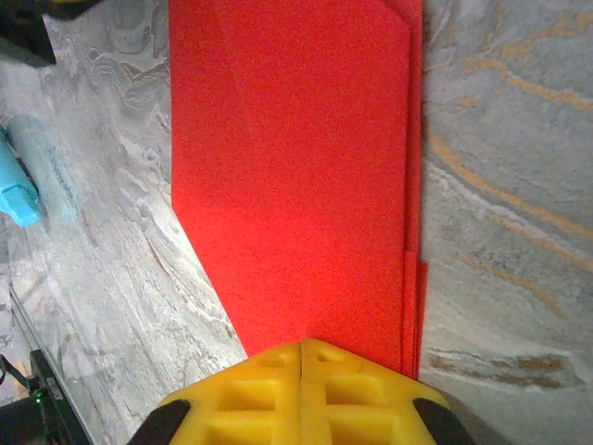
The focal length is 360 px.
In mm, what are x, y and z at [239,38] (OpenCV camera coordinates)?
(-16, -50, 97)

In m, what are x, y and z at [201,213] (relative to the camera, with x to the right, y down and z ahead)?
(-0.033, -0.003, 0.125)

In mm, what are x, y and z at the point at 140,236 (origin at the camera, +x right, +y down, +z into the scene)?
(-75, 7, 171)

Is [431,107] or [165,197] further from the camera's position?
[165,197]

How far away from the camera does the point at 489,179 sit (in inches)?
2.40

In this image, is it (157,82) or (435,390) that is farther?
(157,82)

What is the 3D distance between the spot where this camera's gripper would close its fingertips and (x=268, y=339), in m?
0.017

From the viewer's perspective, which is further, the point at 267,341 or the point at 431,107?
the point at 267,341

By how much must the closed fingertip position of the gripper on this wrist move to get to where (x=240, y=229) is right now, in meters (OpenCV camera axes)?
(-0.018, -0.033, 0.016)

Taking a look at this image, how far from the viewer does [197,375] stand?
0.476ft

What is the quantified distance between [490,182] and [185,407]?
0.065m

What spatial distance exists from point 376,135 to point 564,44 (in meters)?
0.032

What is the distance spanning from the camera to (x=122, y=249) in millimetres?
190

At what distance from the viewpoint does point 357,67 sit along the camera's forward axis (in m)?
0.072

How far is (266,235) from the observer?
10.0cm

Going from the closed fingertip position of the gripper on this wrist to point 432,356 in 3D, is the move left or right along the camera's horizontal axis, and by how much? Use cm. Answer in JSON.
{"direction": "right", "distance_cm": 2.6}

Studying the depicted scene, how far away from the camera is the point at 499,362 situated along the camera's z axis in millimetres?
63

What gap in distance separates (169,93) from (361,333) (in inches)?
4.38

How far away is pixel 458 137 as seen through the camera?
2.51 inches

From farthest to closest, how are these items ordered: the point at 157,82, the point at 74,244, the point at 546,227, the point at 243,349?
the point at 74,244, the point at 157,82, the point at 243,349, the point at 546,227

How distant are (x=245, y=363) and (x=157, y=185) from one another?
0.099m

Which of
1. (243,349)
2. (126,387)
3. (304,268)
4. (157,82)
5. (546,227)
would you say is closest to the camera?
(546,227)

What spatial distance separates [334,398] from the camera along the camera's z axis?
0.237 ft

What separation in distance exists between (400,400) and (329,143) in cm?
5.2

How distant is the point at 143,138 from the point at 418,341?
0.452 feet

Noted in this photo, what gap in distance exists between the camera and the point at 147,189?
15.9cm

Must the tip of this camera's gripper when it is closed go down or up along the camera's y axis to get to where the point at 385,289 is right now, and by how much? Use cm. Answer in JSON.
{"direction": "up", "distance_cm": 2.2}
